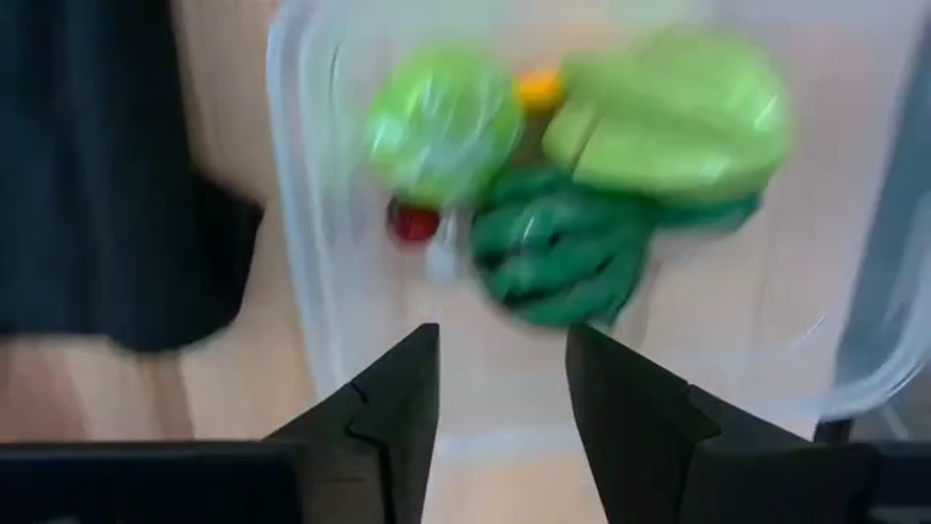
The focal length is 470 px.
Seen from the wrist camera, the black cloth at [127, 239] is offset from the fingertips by 5.1 inches left.
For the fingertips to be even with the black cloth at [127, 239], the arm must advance 2.3 inches.
